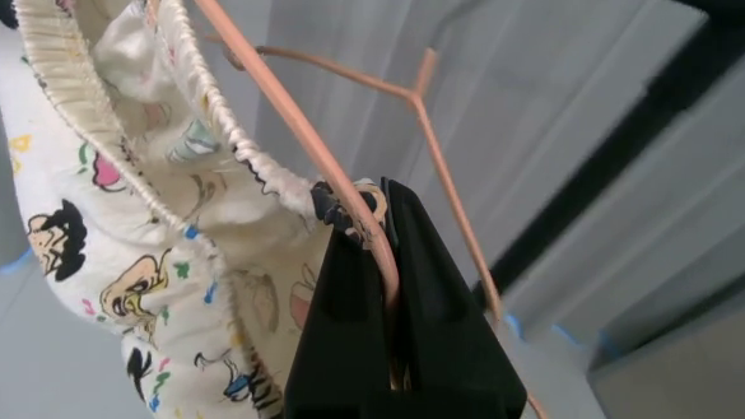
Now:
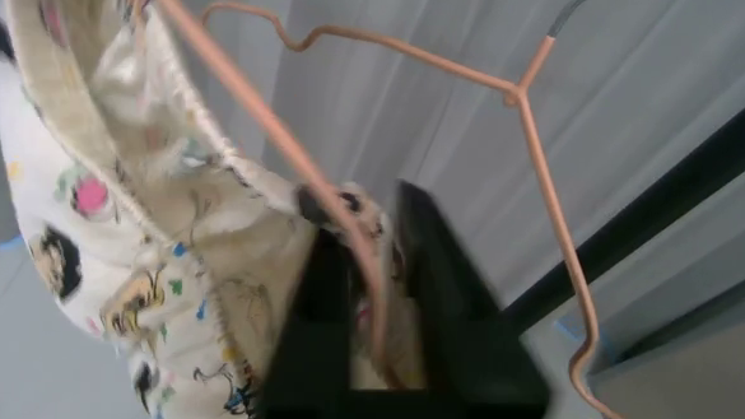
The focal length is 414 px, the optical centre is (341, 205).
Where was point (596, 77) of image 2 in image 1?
[576, 77]
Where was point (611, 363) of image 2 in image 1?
[611, 359]
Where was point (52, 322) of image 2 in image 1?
[56, 335]
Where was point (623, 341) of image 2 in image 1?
[623, 339]
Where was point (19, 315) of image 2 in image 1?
[24, 328]
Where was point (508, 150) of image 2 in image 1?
[495, 152]
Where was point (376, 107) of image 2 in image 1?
[362, 114]
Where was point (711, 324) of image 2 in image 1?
[707, 317]
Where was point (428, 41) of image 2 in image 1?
[409, 49]
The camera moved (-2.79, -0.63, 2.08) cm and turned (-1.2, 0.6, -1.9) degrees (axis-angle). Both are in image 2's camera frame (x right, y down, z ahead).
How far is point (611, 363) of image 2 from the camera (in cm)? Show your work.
In image 1: (611, 359)
Lens distortion: small
With the camera's turn undone = (611, 359) rotated by (1.2, -0.6, 1.9) degrees = (598, 357)
Shift in x = 598 - 611 = -13 px
Pixels from centre = 598 - 341 = 257 px
Depth = (focal length * move right - pixels from centre * move ahead) / shift = (414 * (-2.79) - 257 * 2.08) / (-13) = (-1155.06 - 534.56) / (-13) = -1689.62 / (-13) = 130.0 cm
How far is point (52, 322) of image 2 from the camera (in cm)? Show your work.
In image 1: (56, 335)
Lens distortion: small
With the camera's turn undone = (56, 335) rotated by (1.2, -0.6, 1.9) degrees = (47, 317)
Shift in x = 47 - 52 = -5 px, too small to triangulate
Depth ~ 95.8 cm
